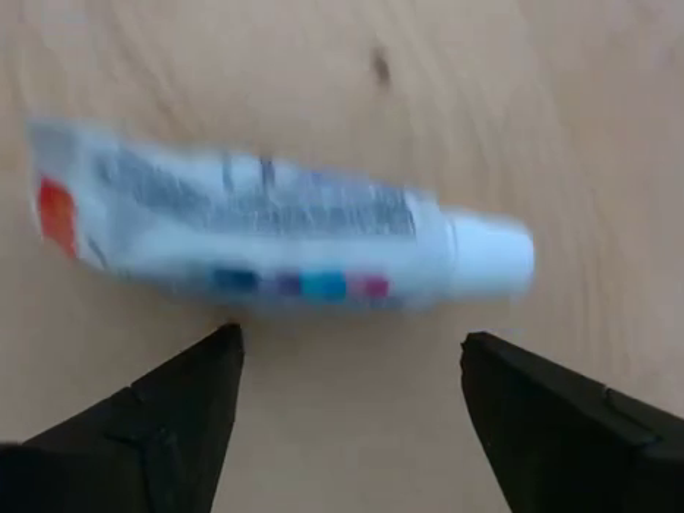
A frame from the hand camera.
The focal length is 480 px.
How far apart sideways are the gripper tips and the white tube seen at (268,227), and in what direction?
Left by 1.7 cm.
